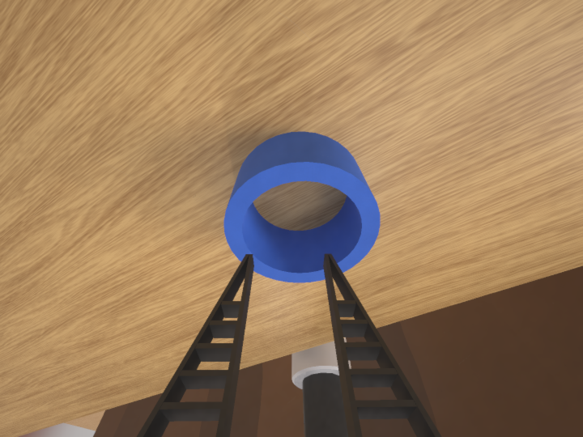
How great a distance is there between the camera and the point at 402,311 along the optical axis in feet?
0.985

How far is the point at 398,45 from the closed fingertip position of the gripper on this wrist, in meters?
0.134

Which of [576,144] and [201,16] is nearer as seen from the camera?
[201,16]

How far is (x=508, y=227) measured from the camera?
0.223 meters

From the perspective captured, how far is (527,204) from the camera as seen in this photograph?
20.8 cm

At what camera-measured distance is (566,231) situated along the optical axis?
0.743ft

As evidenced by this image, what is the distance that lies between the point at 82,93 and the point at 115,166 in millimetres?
48

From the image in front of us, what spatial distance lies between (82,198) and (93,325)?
20.1cm

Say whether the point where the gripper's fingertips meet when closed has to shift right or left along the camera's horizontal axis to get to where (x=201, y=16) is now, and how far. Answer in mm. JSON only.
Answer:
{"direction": "left", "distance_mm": 46}

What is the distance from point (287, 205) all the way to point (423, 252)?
0.463ft

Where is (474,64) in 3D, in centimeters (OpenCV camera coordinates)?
(10.7, -9.0, 14.7)

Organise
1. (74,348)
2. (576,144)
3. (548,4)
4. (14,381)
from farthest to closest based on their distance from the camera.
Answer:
(14,381) > (74,348) > (576,144) > (548,4)

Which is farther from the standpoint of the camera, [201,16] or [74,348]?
[74,348]

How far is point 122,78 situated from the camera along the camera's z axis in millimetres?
150

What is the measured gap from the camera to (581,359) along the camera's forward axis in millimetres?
402

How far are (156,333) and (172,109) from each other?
28.8 cm

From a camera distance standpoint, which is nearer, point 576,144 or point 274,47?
point 274,47

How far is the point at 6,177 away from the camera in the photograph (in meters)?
0.188

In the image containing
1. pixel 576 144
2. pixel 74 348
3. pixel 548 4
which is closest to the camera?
pixel 548 4

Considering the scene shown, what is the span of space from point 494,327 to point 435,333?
0.345 ft

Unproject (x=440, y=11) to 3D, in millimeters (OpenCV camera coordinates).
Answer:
(79, -109, 133)

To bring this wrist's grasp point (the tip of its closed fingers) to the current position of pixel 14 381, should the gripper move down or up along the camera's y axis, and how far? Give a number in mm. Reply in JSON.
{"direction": "down", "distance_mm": 243}

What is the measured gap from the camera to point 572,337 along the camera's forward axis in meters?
0.424

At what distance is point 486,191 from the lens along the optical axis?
0.657 ft

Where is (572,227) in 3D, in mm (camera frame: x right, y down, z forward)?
(249, 8, 224)

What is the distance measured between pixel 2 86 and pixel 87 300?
0.220 m

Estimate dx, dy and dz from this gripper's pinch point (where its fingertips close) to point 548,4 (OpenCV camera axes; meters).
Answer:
(0.135, -0.132, 0.005)
